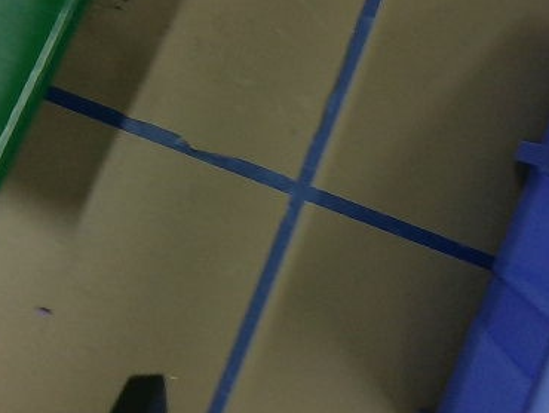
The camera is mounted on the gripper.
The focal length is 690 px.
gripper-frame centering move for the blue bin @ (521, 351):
9.6 cm right and 8.0 cm down
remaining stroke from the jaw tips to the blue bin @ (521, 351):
20.3 cm
